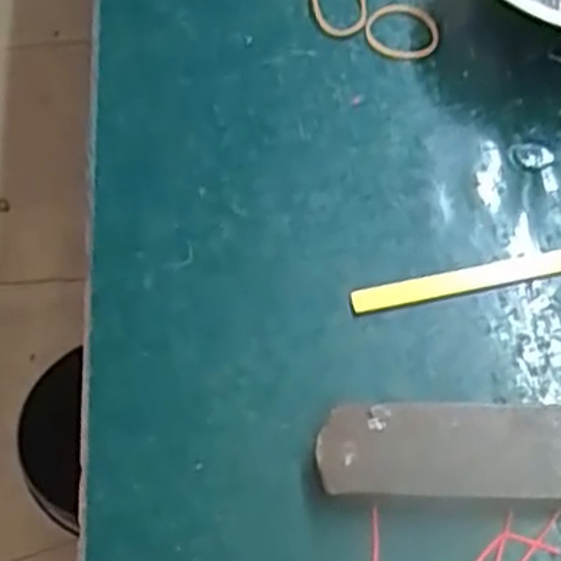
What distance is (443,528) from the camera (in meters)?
0.293

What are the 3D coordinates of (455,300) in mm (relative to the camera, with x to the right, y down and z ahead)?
(68, 8, 335)

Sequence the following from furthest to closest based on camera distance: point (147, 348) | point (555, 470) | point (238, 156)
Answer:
point (238, 156) > point (147, 348) > point (555, 470)

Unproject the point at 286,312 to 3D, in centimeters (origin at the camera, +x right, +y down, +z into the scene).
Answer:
(0.2, 1.3, 33.7)

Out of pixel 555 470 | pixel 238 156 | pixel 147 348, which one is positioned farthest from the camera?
pixel 238 156

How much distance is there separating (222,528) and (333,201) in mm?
141

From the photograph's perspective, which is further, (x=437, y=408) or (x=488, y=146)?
(x=488, y=146)

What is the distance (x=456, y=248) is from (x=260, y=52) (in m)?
0.126

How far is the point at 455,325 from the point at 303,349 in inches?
2.31

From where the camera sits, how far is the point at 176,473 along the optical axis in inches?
12.20

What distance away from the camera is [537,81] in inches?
15.12

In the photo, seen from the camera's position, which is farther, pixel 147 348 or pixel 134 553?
pixel 147 348

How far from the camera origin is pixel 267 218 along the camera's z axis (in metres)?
0.358

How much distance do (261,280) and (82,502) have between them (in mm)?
108

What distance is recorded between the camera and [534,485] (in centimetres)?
28.6

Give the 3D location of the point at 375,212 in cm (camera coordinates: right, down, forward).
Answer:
(3.9, -2.7, 35.7)

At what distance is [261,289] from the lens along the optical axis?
0.341 m

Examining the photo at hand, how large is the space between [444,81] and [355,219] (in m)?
0.079

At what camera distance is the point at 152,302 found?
34.4cm

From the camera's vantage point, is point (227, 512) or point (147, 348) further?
point (147, 348)

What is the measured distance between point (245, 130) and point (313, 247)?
62 millimetres

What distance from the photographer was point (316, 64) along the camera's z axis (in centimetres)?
39.3

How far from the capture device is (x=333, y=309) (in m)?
0.337
